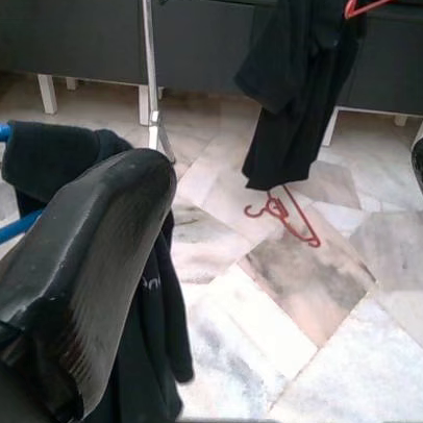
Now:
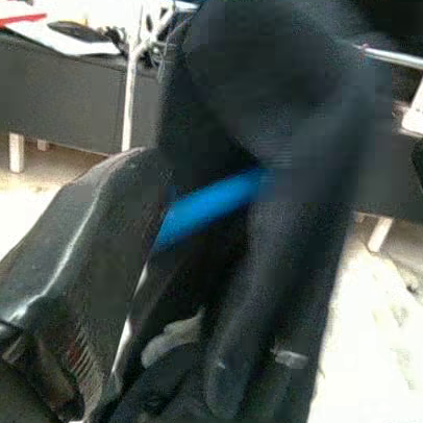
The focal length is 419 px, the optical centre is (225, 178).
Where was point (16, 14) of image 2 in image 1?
out of view
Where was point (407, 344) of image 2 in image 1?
out of view
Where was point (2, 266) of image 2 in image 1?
on the gripper
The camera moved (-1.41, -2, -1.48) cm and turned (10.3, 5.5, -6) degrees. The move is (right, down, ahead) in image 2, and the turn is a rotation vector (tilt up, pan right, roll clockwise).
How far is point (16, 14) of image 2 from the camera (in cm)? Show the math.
Same point in image 1: out of view, so can't triangulate
Depth by eye: about 90.4 cm
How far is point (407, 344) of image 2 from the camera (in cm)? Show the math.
Same point in image 1: out of view, so can't triangulate
Depth by eye: about 117.1 cm
